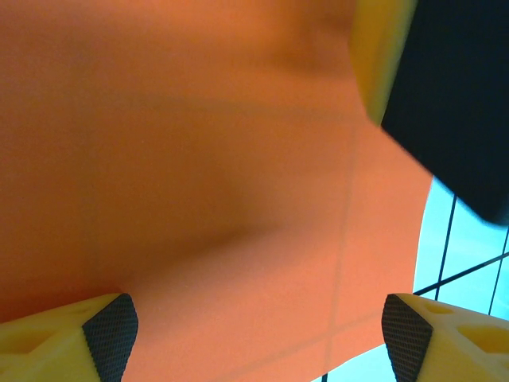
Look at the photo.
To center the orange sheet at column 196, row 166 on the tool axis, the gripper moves 1.9 cm left and 3.6 cm up.
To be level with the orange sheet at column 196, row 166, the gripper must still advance 2.2 cm.
